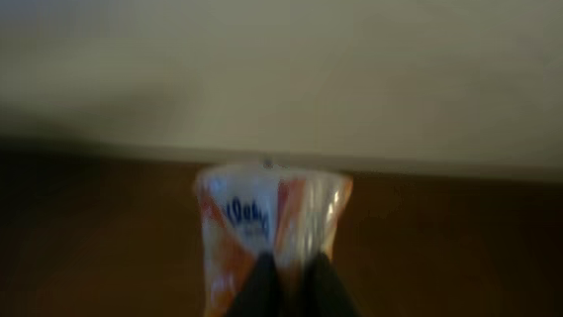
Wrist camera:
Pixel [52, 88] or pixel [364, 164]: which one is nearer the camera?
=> When pixel [52, 88] and pixel [364, 164] are compared by distance to the camera, the closer is pixel [52, 88].
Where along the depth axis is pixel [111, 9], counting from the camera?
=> The depth of pixel [111, 9] is 6 in.
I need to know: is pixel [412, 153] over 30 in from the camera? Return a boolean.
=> False
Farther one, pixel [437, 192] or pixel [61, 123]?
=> Between pixel [437, 192] and pixel [61, 123], the more distant from the lens is pixel [437, 192].
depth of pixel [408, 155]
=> From the lens, pixel [408, 155] is about 13 in away.
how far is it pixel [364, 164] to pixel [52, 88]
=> The distance from pixel [364, 164] to pixel [52, 88] is 10 in.
